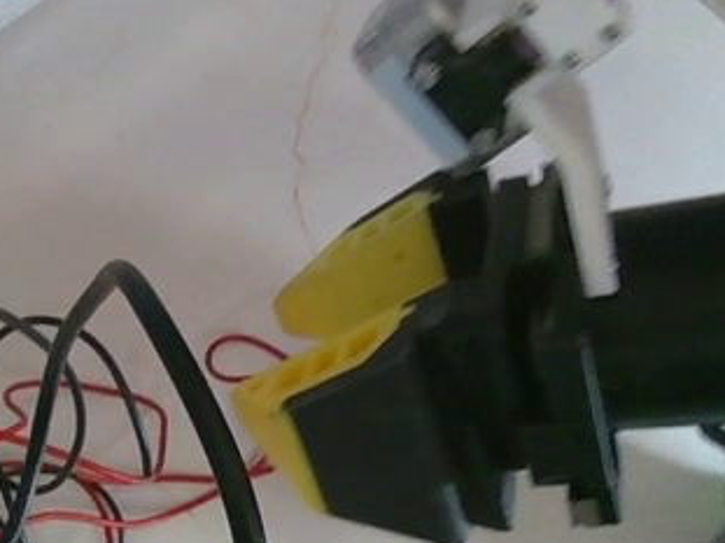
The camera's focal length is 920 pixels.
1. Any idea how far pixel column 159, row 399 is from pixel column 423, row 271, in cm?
Just about 18.7 cm.
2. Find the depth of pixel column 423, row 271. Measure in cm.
The camera is 28.1 cm from pixel column 423, row 271.
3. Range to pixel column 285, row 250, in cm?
Roughly 46.2 cm from the viewpoint.
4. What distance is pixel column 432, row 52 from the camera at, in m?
0.194 m or so.
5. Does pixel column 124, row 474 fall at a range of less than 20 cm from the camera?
no
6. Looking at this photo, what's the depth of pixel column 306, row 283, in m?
Around 0.291 m.
